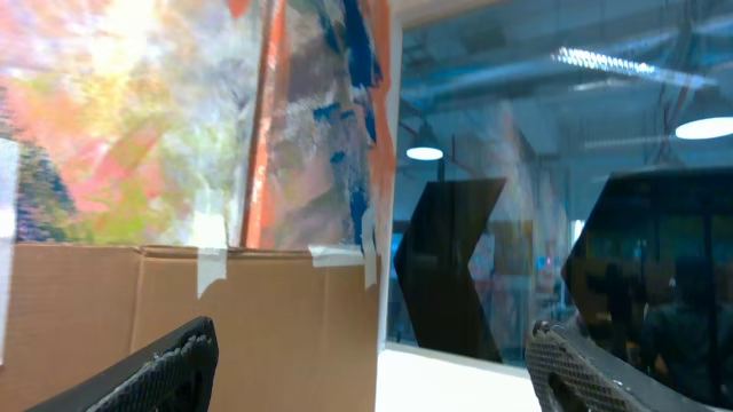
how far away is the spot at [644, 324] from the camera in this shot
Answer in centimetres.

70 centimetres.

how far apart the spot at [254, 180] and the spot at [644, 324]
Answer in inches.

30 inches.

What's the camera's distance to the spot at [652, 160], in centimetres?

73 centimetres.

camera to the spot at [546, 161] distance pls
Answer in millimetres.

833 millimetres.

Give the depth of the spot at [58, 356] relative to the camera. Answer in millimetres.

406 millimetres.

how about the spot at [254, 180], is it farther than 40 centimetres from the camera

Yes.

